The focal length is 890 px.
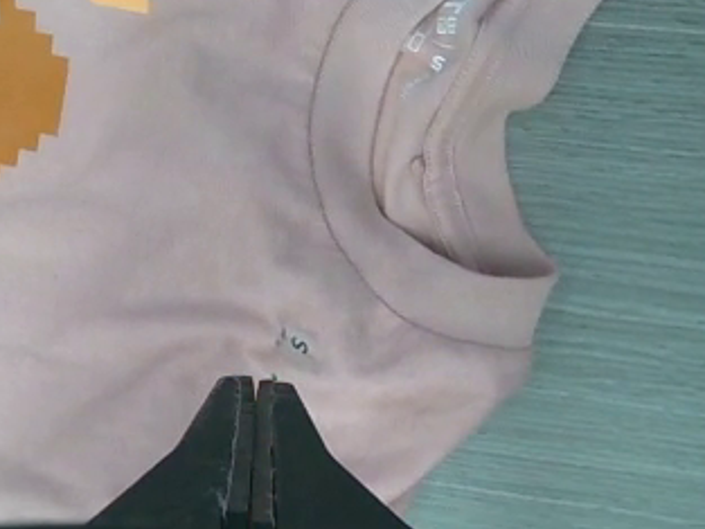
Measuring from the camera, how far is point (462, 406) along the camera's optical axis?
0.276 meters

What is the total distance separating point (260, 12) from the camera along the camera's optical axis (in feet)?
0.957

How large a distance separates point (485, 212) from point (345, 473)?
0.198m

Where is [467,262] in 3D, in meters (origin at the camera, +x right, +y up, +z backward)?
(0.036, 0.001, -0.287)

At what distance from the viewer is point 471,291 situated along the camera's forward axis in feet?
0.900

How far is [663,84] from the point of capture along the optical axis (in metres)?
0.287

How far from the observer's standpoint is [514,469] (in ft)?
0.979

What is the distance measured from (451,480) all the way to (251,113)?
0.141 m

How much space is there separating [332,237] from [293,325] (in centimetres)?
3.2

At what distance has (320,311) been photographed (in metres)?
0.287

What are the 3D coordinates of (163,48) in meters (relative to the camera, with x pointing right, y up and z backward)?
(-0.064, 0.073, -0.296)

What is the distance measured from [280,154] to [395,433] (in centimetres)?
9.8

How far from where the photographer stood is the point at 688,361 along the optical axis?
29.1 cm

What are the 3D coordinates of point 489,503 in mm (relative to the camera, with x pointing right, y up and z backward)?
(46, -81, -300)

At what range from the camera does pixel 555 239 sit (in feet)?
0.961

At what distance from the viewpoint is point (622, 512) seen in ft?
0.970

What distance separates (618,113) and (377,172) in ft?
0.257

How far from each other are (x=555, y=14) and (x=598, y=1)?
14 mm
